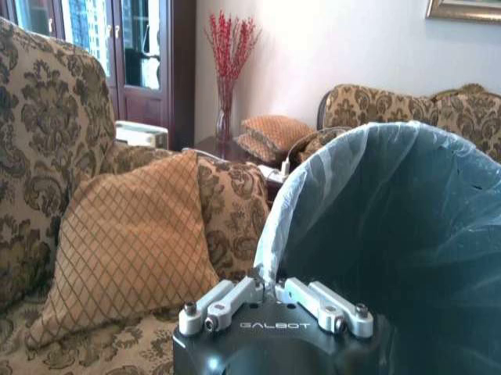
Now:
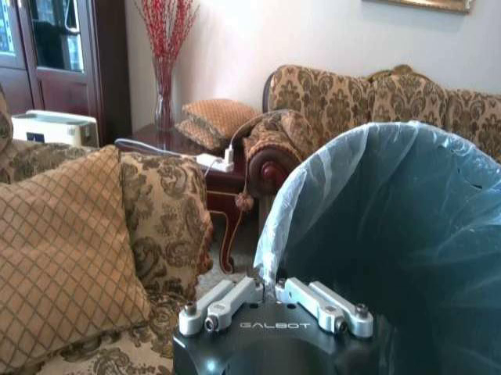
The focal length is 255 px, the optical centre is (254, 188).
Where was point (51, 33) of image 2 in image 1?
[134, 57]
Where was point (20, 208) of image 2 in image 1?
[126, 194]
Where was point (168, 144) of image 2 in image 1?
[226, 155]
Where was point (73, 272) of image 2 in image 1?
[164, 249]
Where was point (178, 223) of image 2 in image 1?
[245, 220]
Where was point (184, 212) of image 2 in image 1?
[251, 212]
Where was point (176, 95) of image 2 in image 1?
[236, 111]
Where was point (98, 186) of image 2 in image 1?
[182, 181]
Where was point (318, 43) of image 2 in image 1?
[376, 63]
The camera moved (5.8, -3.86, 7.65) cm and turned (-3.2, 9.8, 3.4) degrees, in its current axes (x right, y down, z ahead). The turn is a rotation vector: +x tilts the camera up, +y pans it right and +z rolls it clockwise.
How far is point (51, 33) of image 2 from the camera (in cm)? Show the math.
Match in image 1: (134, 57)
Lens distortion: small, but non-square pixels can throw off triangulation
Depth: about 165.7 cm
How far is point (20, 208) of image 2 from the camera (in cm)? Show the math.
Match in image 1: (126, 194)
Lens distortion: small
Corrected for the turn = (126, 194) rotated by (3.2, -9.8, -3.4) degrees = (66, 189)
Disparity in x = 66 - 20 = 46 px
Pixels from centre = 66 - 254 = -188 px
Depth = (focal length * move right - pixels from centre * move ahead) / disparity = (255 * 5.8 - (-188) * 7.65) / 46 = (1479 - (-1438.2)) / 46 = 2917.2 / 46 = 63.4 cm
